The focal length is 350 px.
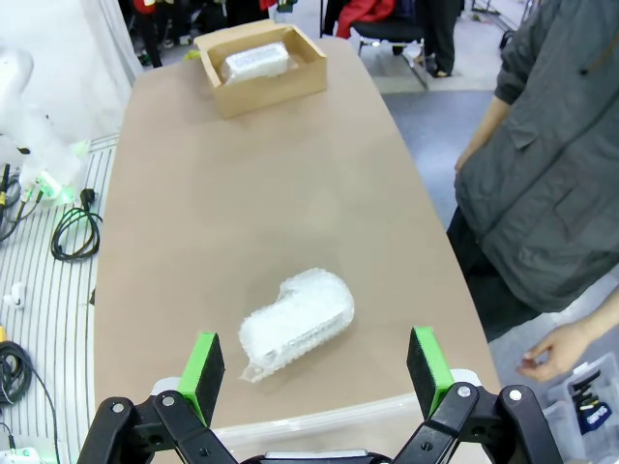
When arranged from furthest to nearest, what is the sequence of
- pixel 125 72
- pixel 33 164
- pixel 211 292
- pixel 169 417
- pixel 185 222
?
pixel 125 72 → pixel 33 164 → pixel 185 222 → pixel 211 292 → pixel 169 417

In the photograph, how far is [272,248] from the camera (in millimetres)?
549

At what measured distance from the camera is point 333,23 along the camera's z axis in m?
2.06

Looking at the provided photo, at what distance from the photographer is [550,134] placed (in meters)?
0.44

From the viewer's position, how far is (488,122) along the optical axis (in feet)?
2.14

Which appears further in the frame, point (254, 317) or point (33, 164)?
point (33, 164)

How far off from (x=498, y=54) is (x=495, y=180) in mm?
2845

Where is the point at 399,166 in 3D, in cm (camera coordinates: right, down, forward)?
(16.6, -13.4, 62.9)

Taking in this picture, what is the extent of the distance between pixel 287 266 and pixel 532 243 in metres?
0.42

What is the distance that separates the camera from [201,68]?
0.82m

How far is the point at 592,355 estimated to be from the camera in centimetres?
125.3

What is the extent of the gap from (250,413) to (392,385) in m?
0.19

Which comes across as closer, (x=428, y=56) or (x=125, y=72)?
(x=125, y=72)

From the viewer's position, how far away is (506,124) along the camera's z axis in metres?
0.55

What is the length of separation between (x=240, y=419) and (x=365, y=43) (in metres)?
2.23

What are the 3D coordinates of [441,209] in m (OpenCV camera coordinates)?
(0.669, -0.154, 1.706)

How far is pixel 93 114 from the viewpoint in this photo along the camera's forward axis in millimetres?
1736

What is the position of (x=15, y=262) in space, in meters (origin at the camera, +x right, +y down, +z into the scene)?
(-0.774, 0.060, 0.694)

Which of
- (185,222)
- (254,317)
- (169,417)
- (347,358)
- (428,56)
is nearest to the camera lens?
(169,417)

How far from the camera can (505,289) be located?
0.65 meters

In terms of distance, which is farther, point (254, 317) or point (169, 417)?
point (254, 317)

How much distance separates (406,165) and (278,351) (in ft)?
1.37

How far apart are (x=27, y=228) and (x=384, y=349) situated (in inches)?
37.01
